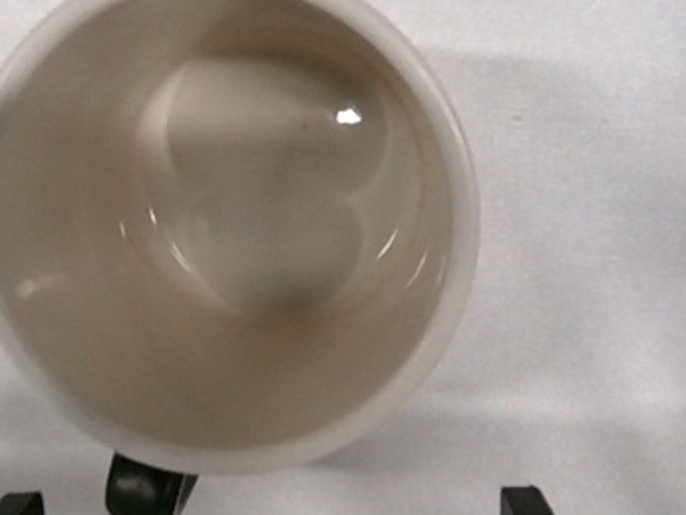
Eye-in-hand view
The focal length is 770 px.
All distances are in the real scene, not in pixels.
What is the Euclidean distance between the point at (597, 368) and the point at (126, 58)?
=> approximately 154 mm
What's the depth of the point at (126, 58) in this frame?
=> approximately 194 mm
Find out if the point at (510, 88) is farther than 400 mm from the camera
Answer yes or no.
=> no
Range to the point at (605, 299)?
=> approximately 217 mm
